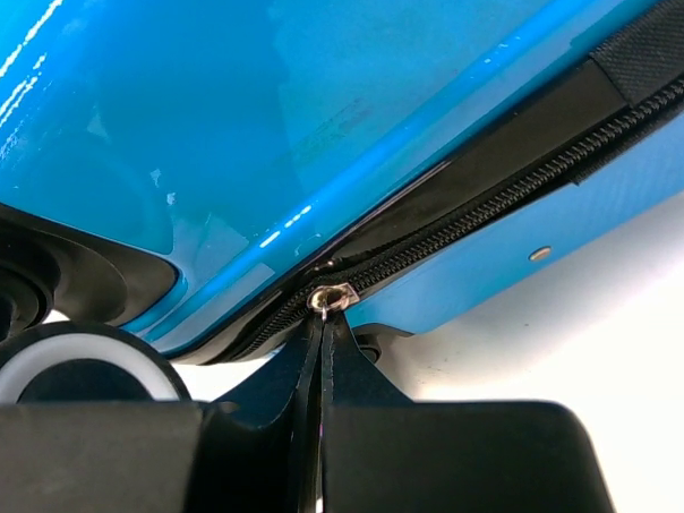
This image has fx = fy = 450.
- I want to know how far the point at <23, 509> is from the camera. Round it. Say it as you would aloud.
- Three centimetres
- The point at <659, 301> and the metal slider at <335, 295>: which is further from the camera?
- The point at <659, 301>
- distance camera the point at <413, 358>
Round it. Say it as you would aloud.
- Twenty-five centimetres
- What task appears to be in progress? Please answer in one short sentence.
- The gripper appears to be operating a zipper on a blue case.
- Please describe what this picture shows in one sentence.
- A dark two-jawed gripper is positioned at the metal pull of a black zipper on a glossy blue case-like object, with a pale surface behind it.
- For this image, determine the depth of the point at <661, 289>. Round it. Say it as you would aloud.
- Nineteen centimetres
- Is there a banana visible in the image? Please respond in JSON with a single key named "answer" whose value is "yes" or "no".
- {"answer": "no"}
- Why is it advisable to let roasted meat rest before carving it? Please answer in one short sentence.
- Resting helps the meat retain its juices when it is carved.
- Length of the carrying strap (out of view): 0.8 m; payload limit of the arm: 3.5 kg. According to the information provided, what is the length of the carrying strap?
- 0.8 m
